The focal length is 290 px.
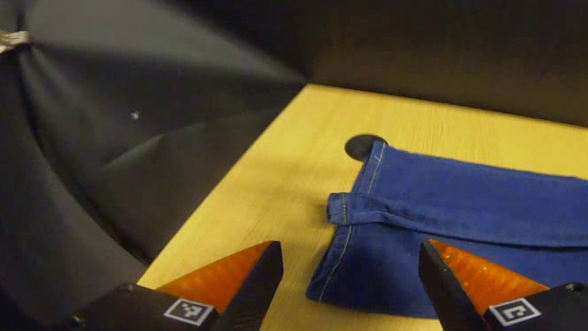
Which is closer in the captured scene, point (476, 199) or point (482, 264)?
point (482, 264)

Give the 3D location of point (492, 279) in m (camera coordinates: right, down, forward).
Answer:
(0.081, 0.063, 0.095)

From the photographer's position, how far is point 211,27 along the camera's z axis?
0.394 meters

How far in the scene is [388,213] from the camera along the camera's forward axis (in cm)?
26.6

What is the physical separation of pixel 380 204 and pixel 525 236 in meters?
0.158

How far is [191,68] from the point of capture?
44.4cm

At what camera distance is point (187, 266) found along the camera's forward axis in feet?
0.872

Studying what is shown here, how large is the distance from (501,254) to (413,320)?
109 mm

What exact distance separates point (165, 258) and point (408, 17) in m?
0.402

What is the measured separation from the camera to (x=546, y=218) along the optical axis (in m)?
0.212

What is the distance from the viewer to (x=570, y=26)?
0.155 m

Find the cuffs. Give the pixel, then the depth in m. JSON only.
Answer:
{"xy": [345, 247], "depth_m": 0.256}

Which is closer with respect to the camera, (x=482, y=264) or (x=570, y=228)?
(x=482, y=264)

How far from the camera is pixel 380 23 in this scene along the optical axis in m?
0.283

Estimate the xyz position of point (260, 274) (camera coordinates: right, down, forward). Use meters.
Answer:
(-0.019, 0.061, 0.131)

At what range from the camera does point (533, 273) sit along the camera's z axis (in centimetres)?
17.8

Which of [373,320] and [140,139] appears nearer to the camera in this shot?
[373,320]

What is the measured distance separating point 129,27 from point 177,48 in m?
0.101
